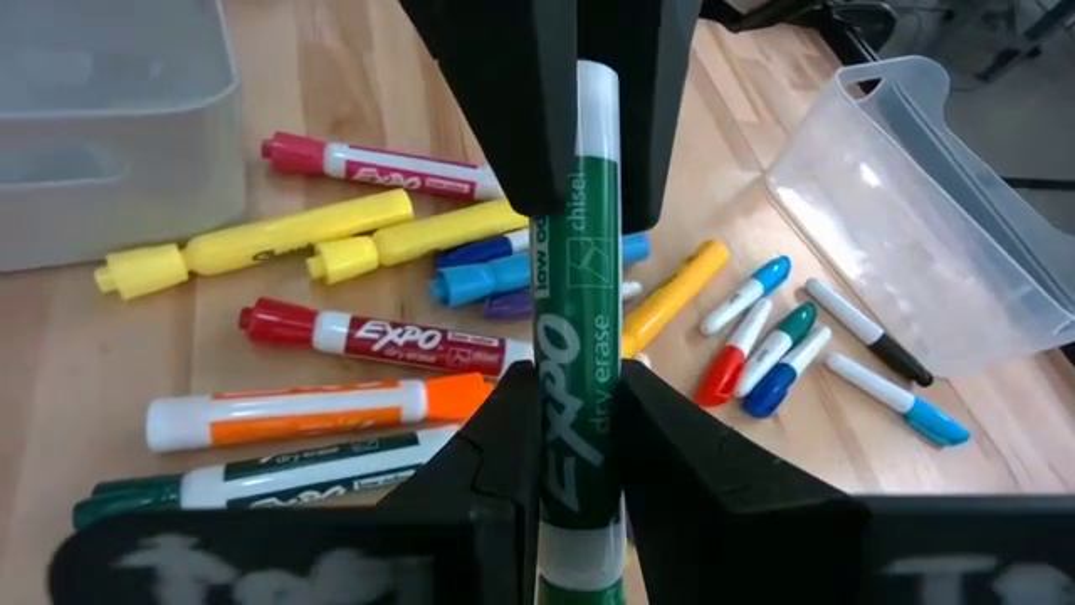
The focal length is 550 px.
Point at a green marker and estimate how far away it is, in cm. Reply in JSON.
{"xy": [580, 252], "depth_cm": 9.3}
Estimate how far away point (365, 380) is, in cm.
22.4
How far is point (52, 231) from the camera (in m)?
0.191
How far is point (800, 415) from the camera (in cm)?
28.3
